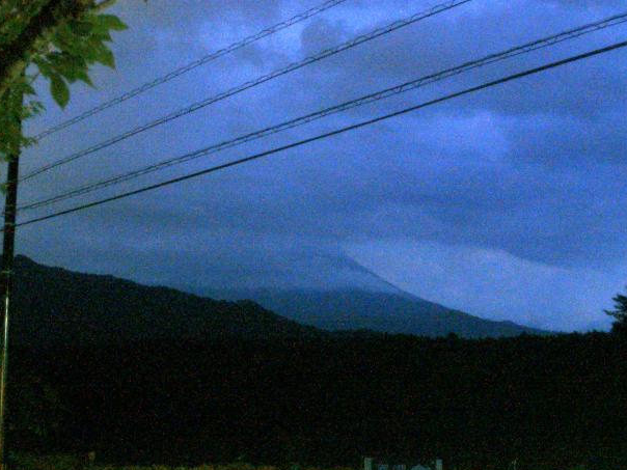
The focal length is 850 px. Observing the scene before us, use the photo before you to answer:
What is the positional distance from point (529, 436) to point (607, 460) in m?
1.25

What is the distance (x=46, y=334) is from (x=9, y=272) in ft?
83.4

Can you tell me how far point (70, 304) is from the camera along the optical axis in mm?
40830

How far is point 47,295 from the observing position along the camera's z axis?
41.2 meters

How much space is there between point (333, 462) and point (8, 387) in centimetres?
698

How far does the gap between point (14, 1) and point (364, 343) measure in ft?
43.3

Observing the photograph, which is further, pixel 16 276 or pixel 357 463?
pixel 16 276

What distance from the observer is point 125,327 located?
125 ft

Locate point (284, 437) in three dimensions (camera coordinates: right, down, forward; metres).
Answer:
(-0.54, 3.81, 16.03)

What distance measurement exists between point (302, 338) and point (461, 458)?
4170 mm

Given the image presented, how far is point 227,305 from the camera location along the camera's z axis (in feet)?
121

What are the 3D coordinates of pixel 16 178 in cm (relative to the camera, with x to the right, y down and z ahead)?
(-492, -93, 1413)

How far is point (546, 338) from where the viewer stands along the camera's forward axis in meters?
14.3

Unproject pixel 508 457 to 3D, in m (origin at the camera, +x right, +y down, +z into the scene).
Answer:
(3.22, 3.68, 14.08)

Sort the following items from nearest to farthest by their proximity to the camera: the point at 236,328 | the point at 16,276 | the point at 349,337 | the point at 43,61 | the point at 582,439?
the point at 43,61 → the point at 582,439 → the point at 349,337 → the point at 236,328 → the point at 16,276

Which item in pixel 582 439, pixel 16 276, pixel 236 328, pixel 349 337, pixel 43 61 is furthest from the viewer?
pixel 16 276

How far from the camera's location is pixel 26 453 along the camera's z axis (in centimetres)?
1898

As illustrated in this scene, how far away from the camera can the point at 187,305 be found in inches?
1505

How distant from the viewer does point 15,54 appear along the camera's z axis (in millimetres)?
3078

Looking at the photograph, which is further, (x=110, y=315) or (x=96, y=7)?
(x=110, y=315)

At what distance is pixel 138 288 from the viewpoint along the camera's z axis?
134ft

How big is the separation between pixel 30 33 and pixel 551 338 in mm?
12568

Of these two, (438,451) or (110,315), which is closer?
(438,451)
